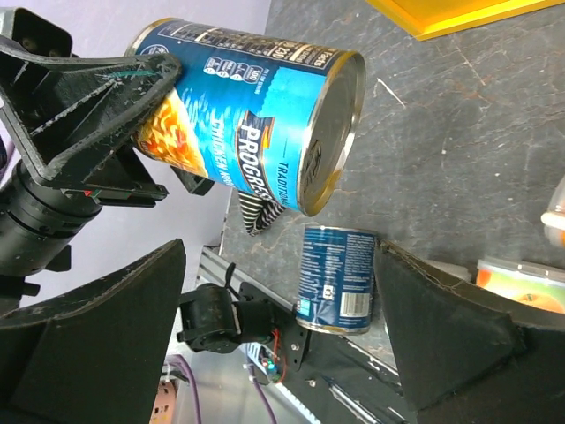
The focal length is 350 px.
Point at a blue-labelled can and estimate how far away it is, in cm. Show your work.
Pixel: (334, 305)
Edge pixels: (331, 333), (341, 227)
Size in the image = sqrt((341 - 331)^2 + (333 - 227)^2) = 106 px
Actual size: about 11.0 cm
Distance = focal length * actual size / size in the image = 350 * 11.0 / 106 = 36.3 cm
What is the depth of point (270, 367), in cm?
52.1
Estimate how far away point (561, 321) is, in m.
0.068
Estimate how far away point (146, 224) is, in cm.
73.3
